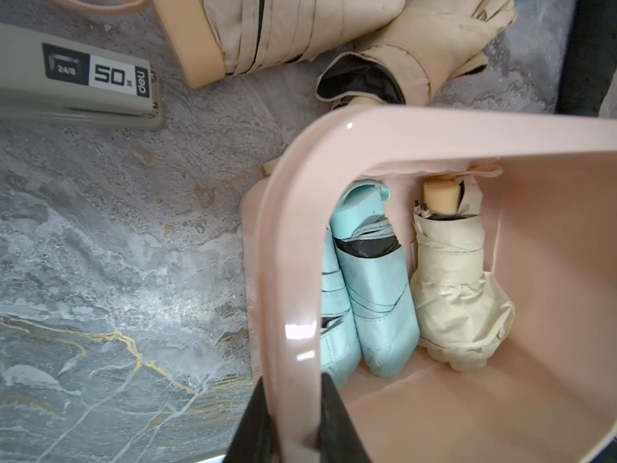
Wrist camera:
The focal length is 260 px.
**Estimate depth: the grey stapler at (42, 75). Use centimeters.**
10.6 cm

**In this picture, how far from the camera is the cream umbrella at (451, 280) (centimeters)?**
23.3 cm

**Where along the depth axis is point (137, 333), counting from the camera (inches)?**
6.9 in

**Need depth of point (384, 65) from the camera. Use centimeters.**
17.1 cm

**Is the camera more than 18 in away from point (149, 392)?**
No

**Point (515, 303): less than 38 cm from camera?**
Yes

